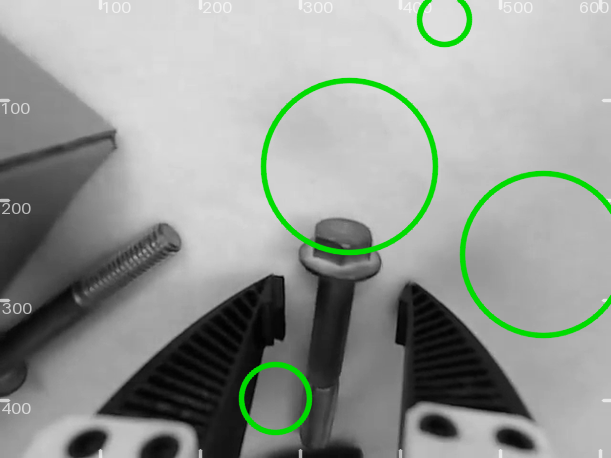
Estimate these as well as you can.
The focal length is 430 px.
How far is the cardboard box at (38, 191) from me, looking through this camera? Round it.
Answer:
The camera is 10 centimeters from the cardboard box at (38, 191).
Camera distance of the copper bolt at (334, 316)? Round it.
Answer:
12 centimeters or so.
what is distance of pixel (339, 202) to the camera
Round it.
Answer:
It's roughly 12 centimeters from the lens.
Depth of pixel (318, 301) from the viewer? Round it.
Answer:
Approximately 12 centimeters.
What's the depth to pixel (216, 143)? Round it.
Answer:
It's 12 centimeters away.
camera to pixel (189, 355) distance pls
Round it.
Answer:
Depth: 10 centimeters.
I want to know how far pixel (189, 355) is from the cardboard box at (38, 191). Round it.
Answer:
It's about 5 centimeters.
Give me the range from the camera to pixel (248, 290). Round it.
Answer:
The camera is 12 centimeters from pixel (248, 290).
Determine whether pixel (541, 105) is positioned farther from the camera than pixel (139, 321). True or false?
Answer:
false
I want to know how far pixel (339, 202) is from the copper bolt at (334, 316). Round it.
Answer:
About 3 centimeters.
